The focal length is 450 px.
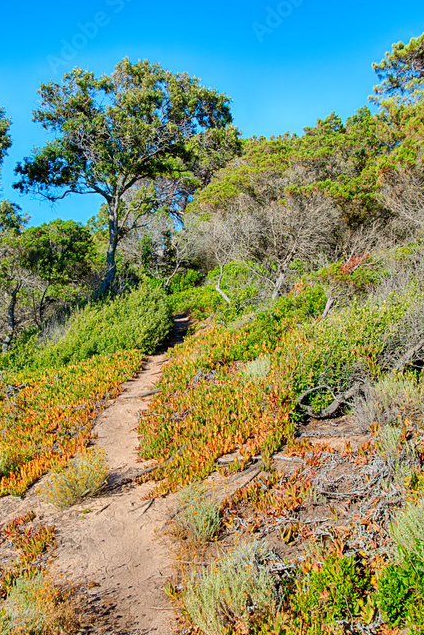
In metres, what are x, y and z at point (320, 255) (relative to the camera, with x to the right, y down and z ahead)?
(3.55, -1.99, 15.19)

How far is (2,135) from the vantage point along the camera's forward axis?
19869 mm

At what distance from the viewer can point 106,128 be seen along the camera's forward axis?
21085 millimetres

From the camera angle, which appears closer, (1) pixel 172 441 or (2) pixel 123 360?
(1) pixel 172 441

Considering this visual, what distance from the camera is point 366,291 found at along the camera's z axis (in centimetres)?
1134

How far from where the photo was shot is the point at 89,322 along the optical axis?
54.1 feet

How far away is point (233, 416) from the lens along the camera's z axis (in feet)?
24.6

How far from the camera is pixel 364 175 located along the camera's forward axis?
14609 millimetres

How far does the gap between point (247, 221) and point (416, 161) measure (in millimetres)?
6927

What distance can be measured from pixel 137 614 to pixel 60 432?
550cm

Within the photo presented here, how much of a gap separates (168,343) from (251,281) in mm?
3801

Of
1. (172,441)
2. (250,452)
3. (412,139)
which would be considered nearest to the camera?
(250,452)

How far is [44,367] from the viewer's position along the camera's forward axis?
46.5 ft

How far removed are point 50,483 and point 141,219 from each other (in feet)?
70.1

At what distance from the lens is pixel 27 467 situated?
7.73 m

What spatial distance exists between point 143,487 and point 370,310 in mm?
4797

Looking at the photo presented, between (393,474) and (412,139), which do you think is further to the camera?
(412,139)

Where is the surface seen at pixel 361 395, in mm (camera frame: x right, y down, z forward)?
(2219, 1175, 6736)

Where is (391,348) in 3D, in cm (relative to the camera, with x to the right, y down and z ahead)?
(278, 50, 711)

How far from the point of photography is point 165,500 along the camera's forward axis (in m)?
6.34

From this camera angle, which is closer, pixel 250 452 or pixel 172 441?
pixel 250 452

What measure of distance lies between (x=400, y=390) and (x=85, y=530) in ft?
15.0

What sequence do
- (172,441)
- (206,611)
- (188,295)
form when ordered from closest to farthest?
(206,611)
(172,441)
(188,295)
